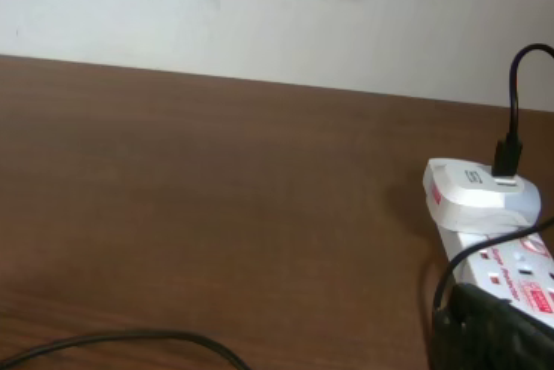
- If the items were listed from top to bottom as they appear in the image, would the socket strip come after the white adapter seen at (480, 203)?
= yes
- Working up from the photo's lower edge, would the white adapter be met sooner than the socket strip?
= no
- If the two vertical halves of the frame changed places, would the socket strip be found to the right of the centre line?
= no
